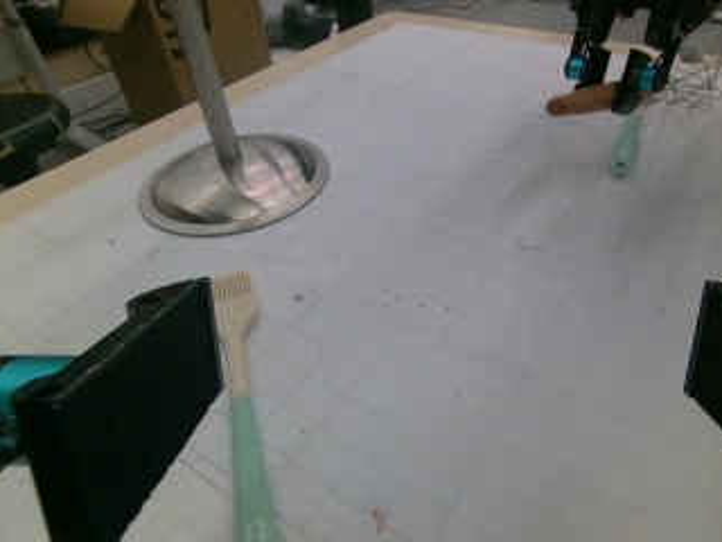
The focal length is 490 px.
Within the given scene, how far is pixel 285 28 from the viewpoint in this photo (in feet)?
7.28

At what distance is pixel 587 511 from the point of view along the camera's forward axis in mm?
189

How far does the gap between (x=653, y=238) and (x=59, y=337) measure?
36.8 centimetres

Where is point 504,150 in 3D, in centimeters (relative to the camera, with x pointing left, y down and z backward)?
(-12.2, -10.2, -40.5)

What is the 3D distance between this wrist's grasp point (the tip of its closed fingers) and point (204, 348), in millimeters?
53

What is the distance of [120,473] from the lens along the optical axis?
0.224 feet

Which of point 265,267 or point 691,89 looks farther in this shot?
point 691,89

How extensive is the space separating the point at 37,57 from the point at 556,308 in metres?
1.94

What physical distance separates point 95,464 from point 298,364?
19.8cm

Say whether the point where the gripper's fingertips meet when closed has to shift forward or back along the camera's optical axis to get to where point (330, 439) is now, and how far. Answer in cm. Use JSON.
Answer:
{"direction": "forward", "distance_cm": 11.4}

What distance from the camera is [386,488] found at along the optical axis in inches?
8.10

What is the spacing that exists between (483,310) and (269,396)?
124 millimetres

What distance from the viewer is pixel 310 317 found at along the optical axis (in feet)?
0.94

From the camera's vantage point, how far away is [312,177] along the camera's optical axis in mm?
393

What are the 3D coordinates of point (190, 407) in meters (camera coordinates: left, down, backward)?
(0.029, 0.023, -0.087)

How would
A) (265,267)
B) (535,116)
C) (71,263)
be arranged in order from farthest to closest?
(535,116)
(71,263)
(265,267)

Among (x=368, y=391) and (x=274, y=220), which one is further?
(x=274, y=220)

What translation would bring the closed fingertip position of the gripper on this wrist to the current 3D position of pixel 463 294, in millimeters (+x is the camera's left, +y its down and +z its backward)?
(-41, 7, -173)

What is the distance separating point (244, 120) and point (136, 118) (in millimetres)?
1472

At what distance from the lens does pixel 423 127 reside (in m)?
0.45

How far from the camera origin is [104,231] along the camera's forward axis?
0.37m

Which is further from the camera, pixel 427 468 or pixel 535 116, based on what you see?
pixel 535 116

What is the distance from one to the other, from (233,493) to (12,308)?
202mm

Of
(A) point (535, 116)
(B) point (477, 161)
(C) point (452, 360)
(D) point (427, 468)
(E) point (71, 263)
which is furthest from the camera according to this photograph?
(A) point (535, 116)

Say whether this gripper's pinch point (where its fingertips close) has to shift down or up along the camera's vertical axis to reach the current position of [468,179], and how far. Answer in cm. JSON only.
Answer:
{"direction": "up", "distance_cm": 7.9}

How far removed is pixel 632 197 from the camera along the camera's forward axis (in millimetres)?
340

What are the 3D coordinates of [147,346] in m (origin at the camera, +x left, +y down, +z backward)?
(0.031, 0.011, -0.075)
